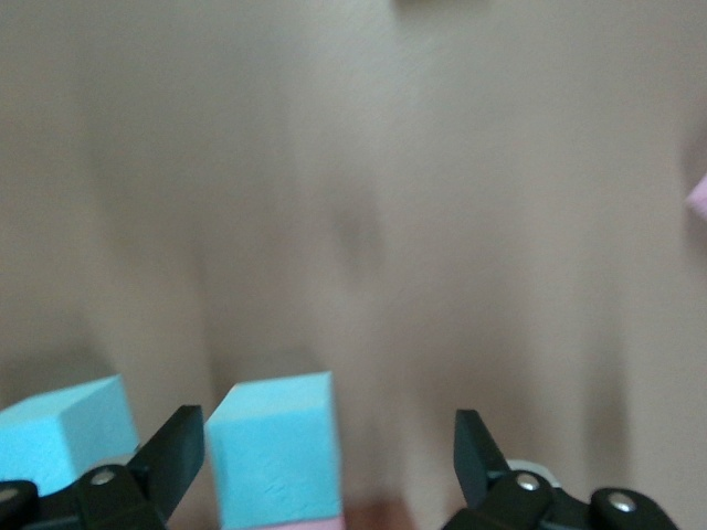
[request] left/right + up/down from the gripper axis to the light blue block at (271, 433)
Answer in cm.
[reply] Left: 3.2 cm / down: 2.3 cm.
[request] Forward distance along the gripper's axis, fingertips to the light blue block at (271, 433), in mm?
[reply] Around 45 mm.
